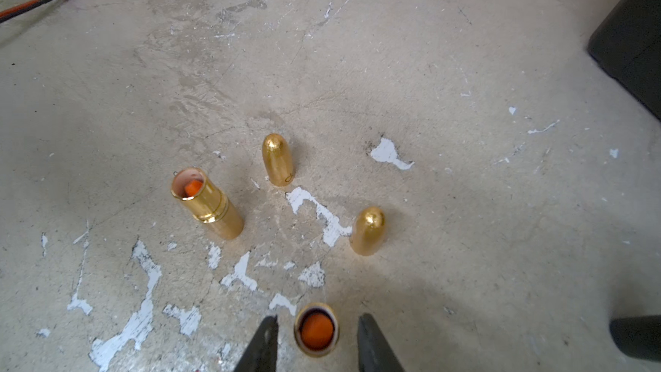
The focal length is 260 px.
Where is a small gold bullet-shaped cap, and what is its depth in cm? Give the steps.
Pixel: (275, 149)
Opposite edges: (264, 163), (291, 156)
Size in pixels = sqrt((291 - 264)**2 + (163 - 156)**2) = 28 px
Actual size ~ 1.8 cm
Distance = focal length * actual size / size in pixels = 260 * 1.8 / 28 = 16.7 cm
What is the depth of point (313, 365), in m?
0.136
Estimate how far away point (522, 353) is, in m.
0.136
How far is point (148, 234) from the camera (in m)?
0.169
